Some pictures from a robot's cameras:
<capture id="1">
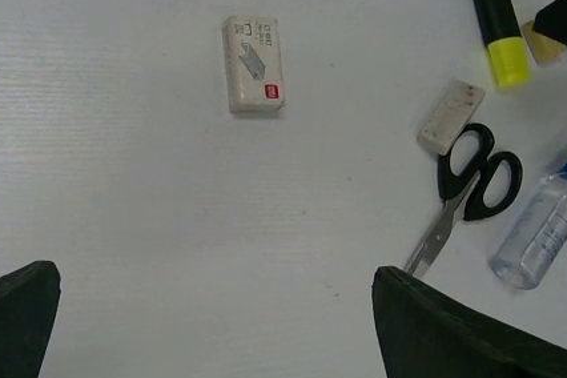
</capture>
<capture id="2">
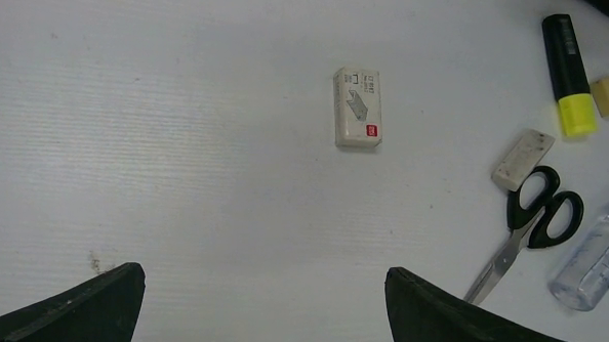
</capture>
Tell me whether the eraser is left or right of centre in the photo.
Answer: right
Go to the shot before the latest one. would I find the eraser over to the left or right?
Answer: right
